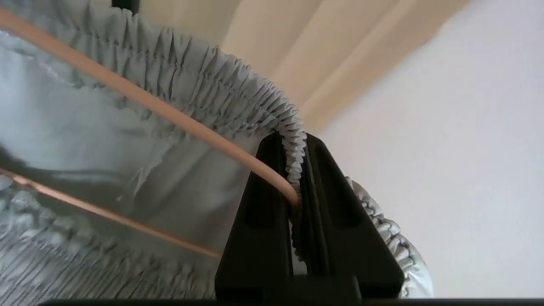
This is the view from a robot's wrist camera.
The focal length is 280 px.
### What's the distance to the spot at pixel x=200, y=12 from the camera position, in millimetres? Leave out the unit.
504

